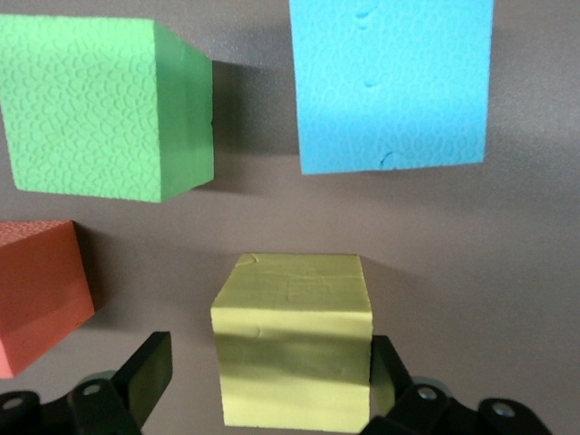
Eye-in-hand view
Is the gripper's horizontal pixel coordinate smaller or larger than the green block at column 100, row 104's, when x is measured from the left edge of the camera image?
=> larger
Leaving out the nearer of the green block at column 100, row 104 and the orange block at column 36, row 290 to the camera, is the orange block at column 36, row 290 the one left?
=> yes
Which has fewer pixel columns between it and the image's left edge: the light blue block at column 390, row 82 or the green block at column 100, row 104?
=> the green block
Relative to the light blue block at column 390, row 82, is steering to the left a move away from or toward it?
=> away from
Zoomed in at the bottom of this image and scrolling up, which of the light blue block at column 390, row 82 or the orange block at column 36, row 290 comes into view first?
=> the orange block
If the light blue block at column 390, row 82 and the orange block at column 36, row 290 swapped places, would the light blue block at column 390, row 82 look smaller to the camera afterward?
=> yes
